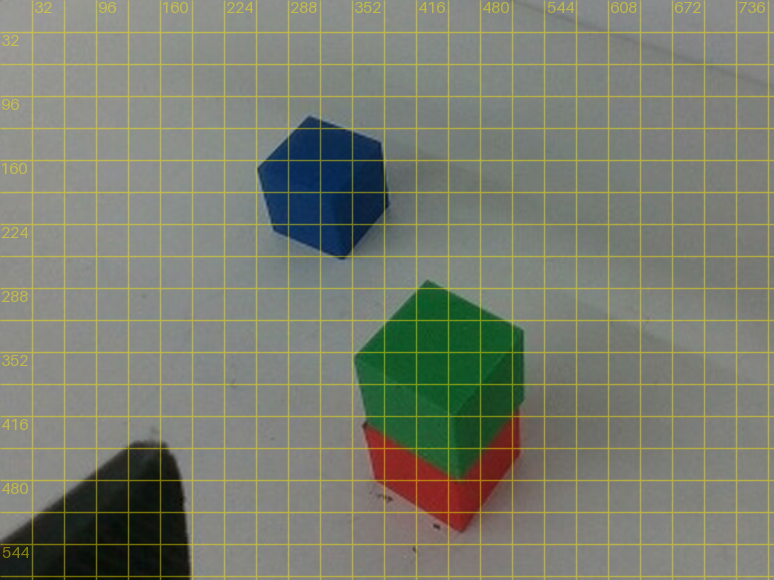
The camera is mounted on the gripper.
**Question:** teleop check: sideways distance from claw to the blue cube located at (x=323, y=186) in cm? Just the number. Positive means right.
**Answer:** -6.9

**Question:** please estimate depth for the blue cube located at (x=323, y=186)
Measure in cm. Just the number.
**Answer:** 53.8

